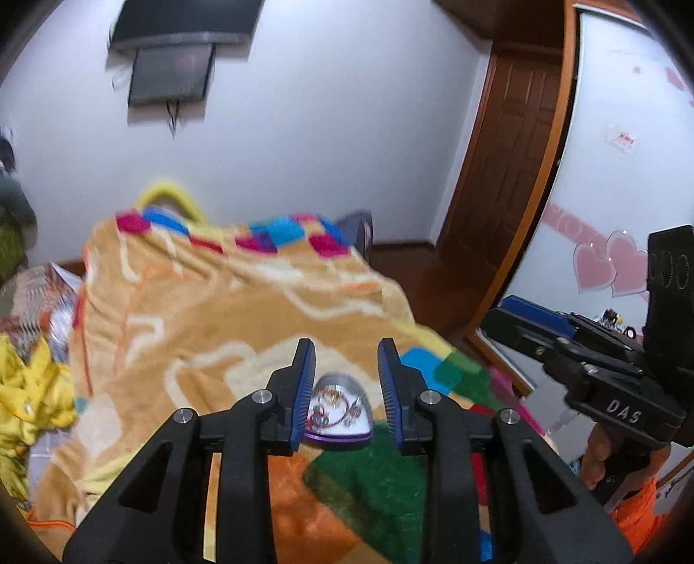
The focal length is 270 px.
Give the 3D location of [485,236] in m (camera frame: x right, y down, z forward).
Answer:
(1.046, -0.328, 1.822)

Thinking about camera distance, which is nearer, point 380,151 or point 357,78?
point 357,78

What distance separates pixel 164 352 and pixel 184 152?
116.3 cm

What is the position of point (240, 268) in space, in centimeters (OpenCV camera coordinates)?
(-25.4, -2.6, 59.5)

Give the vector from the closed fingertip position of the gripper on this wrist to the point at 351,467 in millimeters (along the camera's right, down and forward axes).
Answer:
(4, 170, 110)

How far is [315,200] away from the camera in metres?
1.576

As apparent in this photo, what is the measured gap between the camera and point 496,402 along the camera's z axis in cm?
34.6

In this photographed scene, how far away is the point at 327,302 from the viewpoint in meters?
0.485

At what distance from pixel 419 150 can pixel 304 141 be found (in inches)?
34.75

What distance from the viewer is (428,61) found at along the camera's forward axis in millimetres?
1300

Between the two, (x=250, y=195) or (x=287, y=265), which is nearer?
(x=287, y=265)

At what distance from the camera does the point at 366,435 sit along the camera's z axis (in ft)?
0.822

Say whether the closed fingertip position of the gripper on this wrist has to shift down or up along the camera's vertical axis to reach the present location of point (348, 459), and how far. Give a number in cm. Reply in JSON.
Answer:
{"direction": "down", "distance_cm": 16.5}

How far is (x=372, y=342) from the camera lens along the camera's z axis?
42.4cm

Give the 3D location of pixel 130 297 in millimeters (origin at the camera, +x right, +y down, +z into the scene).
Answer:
(-434, 35, 402)

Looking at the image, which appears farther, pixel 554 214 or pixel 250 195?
pixel 250 195

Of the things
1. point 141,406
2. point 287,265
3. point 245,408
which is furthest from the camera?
point 287,265

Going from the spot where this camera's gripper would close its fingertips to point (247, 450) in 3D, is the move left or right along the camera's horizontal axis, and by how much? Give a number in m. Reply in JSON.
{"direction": "left", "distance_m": 0.025}

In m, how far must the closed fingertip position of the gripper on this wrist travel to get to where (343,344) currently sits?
0.287

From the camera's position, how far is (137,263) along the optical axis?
45.3 cm

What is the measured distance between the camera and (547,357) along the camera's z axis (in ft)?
0.326

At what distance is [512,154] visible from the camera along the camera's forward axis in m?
1.485

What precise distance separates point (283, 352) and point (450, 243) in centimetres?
206.9

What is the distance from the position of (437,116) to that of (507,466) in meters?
2.099

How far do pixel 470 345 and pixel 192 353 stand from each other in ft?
4.629

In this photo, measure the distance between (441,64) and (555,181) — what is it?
4.058 feet

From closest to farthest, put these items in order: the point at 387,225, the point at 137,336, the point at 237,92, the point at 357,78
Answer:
the point at 137,336 → the point at 237,92 → the point at 357,78 → the point at 387,225
